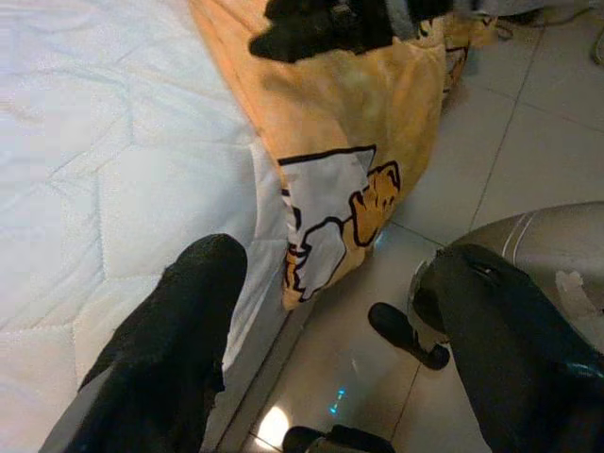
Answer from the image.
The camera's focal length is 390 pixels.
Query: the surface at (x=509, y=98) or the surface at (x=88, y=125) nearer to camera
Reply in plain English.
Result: The surface at (x=88, y=125) is nearer.
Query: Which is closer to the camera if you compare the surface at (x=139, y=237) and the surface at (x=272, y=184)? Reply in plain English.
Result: The surface at (x=139, y=237), by the look of it.
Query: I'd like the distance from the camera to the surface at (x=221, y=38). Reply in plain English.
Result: Depth: 31.9 centimetres.
